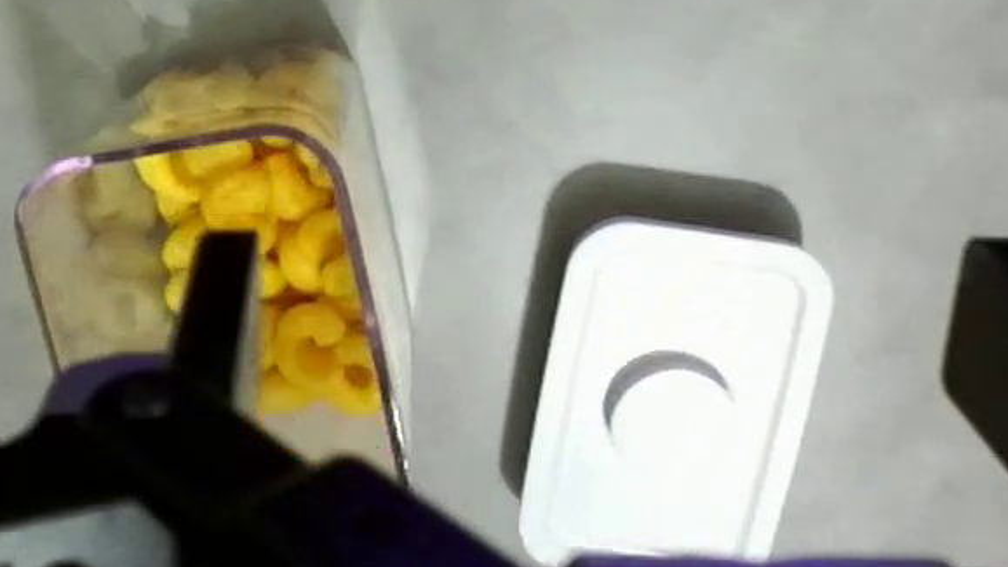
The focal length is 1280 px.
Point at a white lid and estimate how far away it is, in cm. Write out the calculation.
Location: (697, 305)
Opposite edges: (544, 380), (803, 431)
Size in pixels = sqrt((803 - 544)**2 + (431 - 380)**2) = 264 px
True size ~ 11.6 cm
Distance = focal length * true size / size in pixels = 1280 * 11.6 / 264 = 56.2 cm
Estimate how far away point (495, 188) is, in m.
0.532
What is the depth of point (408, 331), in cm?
53.9
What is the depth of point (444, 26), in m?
0.513
